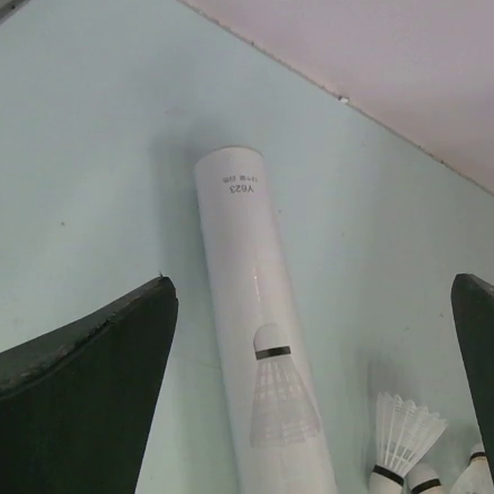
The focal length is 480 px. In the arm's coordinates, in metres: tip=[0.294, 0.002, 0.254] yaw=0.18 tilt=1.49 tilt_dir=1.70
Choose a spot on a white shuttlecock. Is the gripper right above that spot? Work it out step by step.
White shuttlecock: at (286, 421)
Spot straight below the gripper: (139, 431)
Offset right in the image ≈ 0.084 m
Offset up in the image ≈ 0.003 m
Image right, in the arm's axes = (cos(yaw), sin(yaw)) = (cos(0.18), sin(0.18)) = (0.984, 0.179)
Image up, in the arm's axes = (-sin(yaw), cos(yaw)) = (-0.179, 0.984)
Move = offset right · image right + offset up · image up = 0.084 · (0.984, 0.179) + 0.003 · (-0.179, 0.984) = (0.082, 0.018) m
Target = tip + move = (0.294, 0.002) + (0.082, 0.018) = (0.376, 0.020) m
Distance to move = √(0.082² + 0.018²) = 0.084 m
Lined up (within 0.02 m)? 0.084 ≥ 0.02, so no
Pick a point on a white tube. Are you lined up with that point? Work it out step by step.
White tube: at (286, 468)
Spot straight below the gripper: (139, 431)
Offset right in the image ≈ 0.086 m
Offset up in the image ≈ -0.025 m
Image right, in the arm's axes = (cos(yaw), sin(yaw)) = (cos(0.18), sin(0.18)) = (0.984, 0.179)
Image up, in the arm's axes = (-sin(yaw), cos(yaw)) = (-0.179, 0.984)
Move = offset right · image right + offset up · image up = 0.086 · (0.984, 0.179) + (-0.025) · (-0.179, 0.984) = (0.089, -0.009) m
Target = tip + move = (0.294, 0.002) + (0.089, -0.009) = (0.383, -0.007) m
Distance to move = √(0.089² + (-0.009)²) = 0.089 m
Lined up (within 0.02 m)? 0.089 ≥ 0.02, so no
